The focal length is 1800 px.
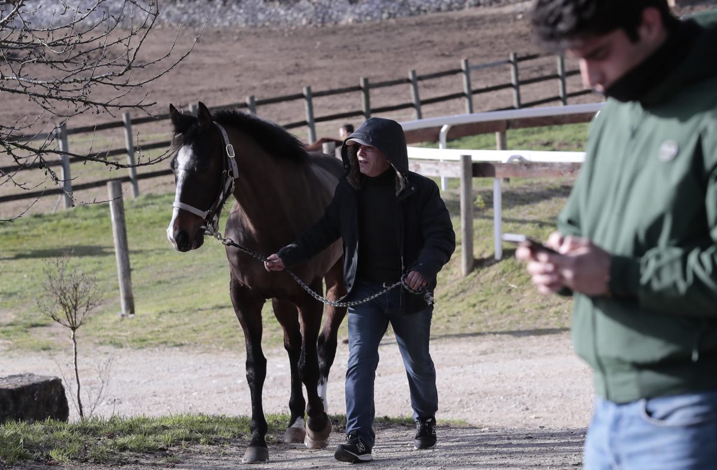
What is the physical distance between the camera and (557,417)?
557 inches

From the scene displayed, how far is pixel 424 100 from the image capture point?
47406 mm

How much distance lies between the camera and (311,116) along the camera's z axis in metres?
43.2

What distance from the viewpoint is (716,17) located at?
174 inches

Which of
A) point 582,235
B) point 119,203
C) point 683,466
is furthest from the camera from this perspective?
point 119,203

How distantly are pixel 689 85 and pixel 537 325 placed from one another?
15764 mm

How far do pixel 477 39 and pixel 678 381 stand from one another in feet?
225

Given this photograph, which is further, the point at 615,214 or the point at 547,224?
the point at 547,224

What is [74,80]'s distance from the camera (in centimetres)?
970

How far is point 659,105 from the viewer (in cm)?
425

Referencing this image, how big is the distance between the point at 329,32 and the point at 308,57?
7.13m

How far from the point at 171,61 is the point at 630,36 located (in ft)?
218

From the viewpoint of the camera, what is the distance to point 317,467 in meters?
10.5

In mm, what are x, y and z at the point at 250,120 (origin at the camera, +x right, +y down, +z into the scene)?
(-707, -744, 11734)

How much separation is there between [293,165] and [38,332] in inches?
445

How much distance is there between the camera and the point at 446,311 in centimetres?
2137

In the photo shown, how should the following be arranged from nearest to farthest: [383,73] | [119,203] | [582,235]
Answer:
[582,235], [119,203], [383,73]

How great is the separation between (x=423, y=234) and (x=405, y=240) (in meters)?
0.12

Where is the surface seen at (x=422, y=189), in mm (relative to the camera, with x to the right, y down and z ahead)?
(365, -258, 10234)

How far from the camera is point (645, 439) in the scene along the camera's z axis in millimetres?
4141

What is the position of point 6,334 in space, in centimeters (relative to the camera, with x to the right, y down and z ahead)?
(-437, 124, 2233)

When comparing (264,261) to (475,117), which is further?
(475,117)

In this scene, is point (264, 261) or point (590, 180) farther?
point (264, 261)
